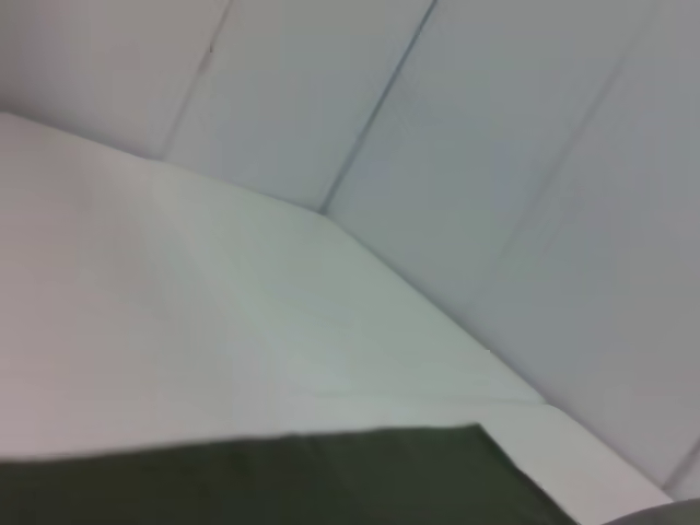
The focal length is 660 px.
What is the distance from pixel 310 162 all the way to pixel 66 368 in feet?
2.840

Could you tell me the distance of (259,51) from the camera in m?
1.077

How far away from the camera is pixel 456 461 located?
622 millimetres

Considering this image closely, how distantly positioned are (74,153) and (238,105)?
0.312 m

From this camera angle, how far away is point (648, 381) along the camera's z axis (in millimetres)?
930

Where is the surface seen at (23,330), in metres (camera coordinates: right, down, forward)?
(-0.223, 0.044, 0.470)

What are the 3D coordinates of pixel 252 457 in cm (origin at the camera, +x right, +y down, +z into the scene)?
(-6.3, 13.3, 46.7)

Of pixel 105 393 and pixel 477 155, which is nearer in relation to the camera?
pixel 105 393

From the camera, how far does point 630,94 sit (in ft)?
3.333

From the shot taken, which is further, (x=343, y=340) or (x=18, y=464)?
(x=343, y=340)

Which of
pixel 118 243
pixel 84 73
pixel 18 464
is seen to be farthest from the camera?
pixel 84 73

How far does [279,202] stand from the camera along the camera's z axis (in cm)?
124.1

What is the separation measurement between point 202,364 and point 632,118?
775 mm

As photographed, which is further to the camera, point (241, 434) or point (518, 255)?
point (518, 255)

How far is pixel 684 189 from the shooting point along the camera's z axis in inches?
37.08

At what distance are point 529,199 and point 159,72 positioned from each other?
0.611 m

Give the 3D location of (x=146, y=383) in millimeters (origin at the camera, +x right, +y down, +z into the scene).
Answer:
(-143, 85, 487)

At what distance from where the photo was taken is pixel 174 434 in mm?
449

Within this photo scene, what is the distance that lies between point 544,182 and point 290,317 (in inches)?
21.44

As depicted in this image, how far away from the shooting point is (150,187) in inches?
35.91

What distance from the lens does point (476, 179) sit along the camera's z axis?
45.76 inches

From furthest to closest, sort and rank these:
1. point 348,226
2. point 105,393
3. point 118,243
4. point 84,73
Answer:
point 348,226 > point 84,73 > point 118,243 > point 105,393

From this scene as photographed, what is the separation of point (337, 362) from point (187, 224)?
0.288 m
